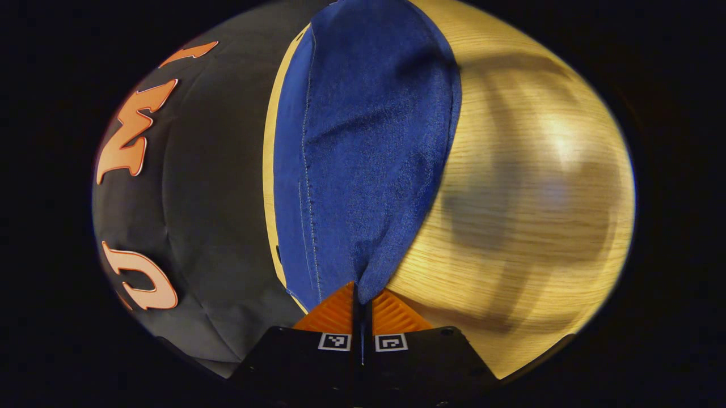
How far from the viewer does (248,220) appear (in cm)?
49.4

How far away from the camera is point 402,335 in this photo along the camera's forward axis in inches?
2.50

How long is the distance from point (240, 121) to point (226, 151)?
122 mm

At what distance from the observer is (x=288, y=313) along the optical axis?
53.0 centimetres

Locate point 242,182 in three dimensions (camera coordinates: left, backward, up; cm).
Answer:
(37.2, -47.1, 9.2)

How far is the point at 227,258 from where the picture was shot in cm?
43.5

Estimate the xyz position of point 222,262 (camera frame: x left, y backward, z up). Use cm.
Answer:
(43.8, -42.1, -19.4)

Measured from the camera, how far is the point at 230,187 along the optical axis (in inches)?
17.42

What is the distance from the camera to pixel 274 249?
0.520 meters

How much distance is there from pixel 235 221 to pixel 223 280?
0.766ft

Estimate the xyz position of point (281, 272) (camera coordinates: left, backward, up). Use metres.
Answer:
(0.257, -0.505, -0.232)

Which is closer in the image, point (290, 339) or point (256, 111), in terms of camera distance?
point (290, 339)

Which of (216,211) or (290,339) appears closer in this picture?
(290,339)

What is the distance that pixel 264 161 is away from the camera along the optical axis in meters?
0.496

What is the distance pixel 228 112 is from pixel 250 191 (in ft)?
1.042

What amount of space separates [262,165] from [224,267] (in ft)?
1.306

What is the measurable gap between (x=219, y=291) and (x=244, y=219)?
0.303 meters

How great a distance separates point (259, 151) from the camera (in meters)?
0.499

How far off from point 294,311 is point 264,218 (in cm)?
41.0

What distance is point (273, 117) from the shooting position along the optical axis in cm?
41.3
